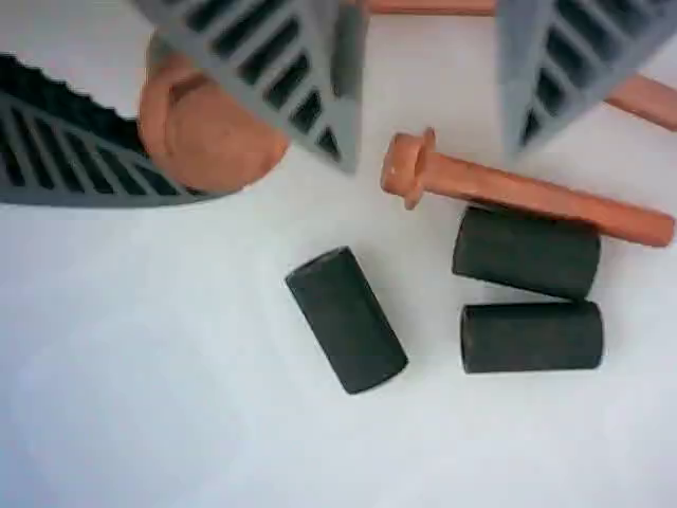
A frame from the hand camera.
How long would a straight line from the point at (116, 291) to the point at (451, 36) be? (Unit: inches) 9 inches
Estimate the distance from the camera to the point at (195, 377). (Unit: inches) 10 inches
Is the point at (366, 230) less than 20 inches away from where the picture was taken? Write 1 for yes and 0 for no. 1
